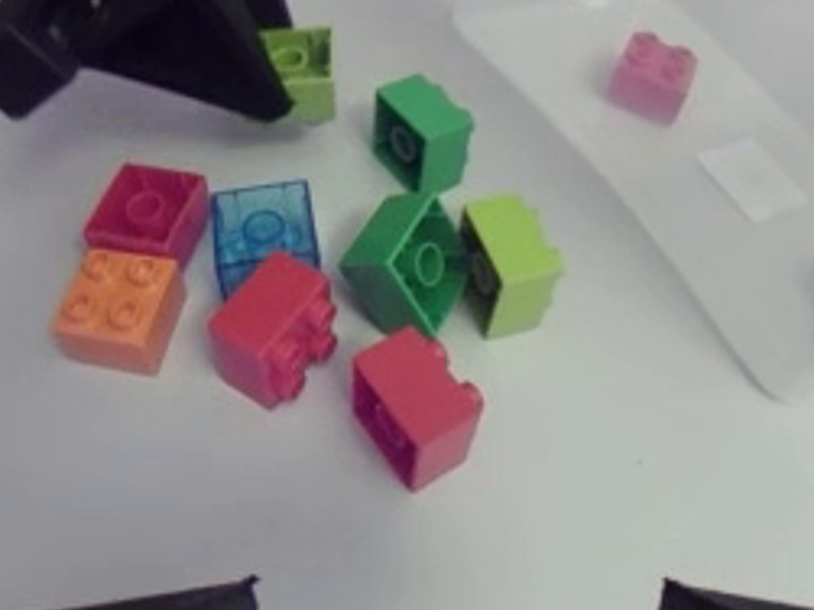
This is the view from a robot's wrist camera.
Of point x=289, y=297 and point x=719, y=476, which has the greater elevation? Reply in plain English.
The one that's higher is point x=289, y=297.
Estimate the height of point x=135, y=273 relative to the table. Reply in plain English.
Measured up from the table, point x=135, y=273 is at 2.0 cm.
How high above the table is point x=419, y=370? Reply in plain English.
Point x=419, y=370 is 3.2 cm above the table.
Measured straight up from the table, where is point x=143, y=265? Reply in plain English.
Point x=143, y=265 is 2.1 cm above the table.
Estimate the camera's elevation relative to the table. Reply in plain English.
The lens's height over the table is 19.7 cm.
